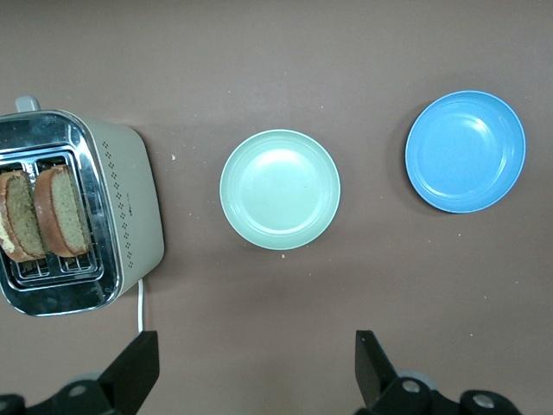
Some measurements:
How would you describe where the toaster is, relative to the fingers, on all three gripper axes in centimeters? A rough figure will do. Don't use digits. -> Left twenty-one centimetres, up eleven centimetres, forward twenty-six centimetres
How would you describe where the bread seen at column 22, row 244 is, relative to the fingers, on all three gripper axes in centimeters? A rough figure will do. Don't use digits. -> Left twenty-eight centimetres, up one centimetre, forward twenty-one centimetres
